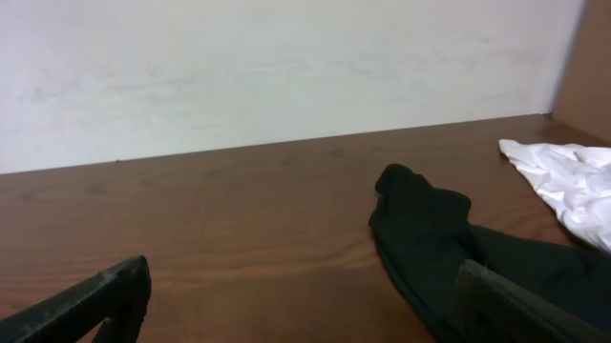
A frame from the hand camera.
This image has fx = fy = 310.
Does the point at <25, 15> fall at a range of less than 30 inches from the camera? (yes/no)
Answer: yes
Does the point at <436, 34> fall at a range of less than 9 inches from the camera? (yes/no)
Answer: no
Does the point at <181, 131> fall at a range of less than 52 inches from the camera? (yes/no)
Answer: yes
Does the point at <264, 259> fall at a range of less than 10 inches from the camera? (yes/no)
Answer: no
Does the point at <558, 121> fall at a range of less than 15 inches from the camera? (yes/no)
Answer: no
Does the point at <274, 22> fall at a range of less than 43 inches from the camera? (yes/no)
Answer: yes
